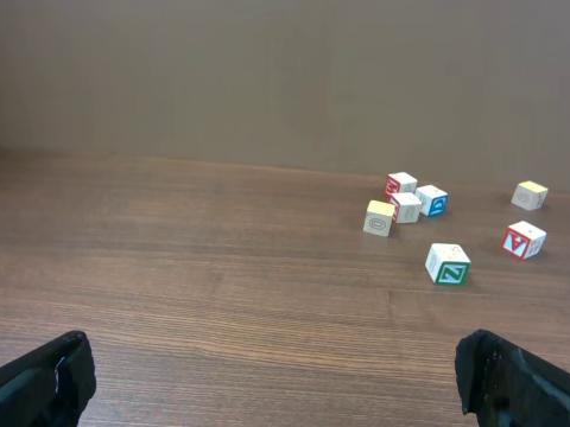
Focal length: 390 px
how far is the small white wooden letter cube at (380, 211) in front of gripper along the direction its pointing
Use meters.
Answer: 0.341 meters
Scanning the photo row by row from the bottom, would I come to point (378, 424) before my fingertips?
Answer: yes
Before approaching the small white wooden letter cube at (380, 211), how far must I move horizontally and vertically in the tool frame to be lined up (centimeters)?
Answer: 11.6 centimeters right, 12.6 centimeters down
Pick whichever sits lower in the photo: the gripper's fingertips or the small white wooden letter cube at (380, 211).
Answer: the gripper's fingertips
